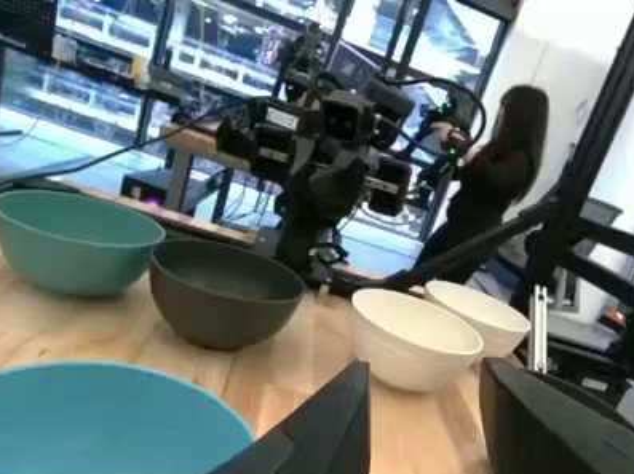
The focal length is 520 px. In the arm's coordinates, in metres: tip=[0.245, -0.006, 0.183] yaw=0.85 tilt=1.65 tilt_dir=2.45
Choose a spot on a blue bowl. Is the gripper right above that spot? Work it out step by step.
Blue bowl: at (71, 422)
Spot straight below the gripper: below the picture
Offset right in the picture ≈ -0.138 m
Offset up in the picture ≈ 0.152 m
Picture right, in the arm's axes = (cos(yaw), sin(yaw)) = (cos(0.85), sin(0.85)) = (0.660, 0.751)
Picture up, in the arm's axes = (-sin(yaw), cos(yaw)) = (-0.751, 0.660)
Move = offset right × picture right + offset up × picture up = -0.138 × (0.660, 0.751) + 0.152 × (-0.751, 0.660) = (-0.205, -0.003) m
Goal = tip + move = (0.245, -0.006) + (-0.205, -0.003) = (0.040, -0.009) m
Length of the move = √((-0.205)² + (-0.003)²) = 0.205 m
Lined up (within 0.02 m)? 0.205 ≥ 0.02, so no
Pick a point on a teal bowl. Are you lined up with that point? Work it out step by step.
Teal bowl: at (59, 260)
Spot straight below the gripper: below the picture
Offset right in the picture ≈ -0.260 m
Offset up in the picture ≈ 0.340 m
Picture right, in the arm's axes = (cos(yaw), sin(yaw)) = (cos(0.85), sin(0.85)) = (0.660, 0.751)
Picture up, in the arm's axes = (-sin(yaw), cos(yaw)) = (-0.751, 0.660)
Move = offset right × picture right + offset up × picture up = -0.260 × (0.660, 0.751) + 0.340 × (-0.751, 0.660) = (-0.427, 0.029) m
Goal = tip + move = (0.245, -0.006) + (-0.427, 0.029) = (-0.182, 0.023) m
Length of the move = √((-0.427)² + 0.029²) = 0.428 m
Lined up (within 0.02 m)? 0.428 ≥ 0.02, so no
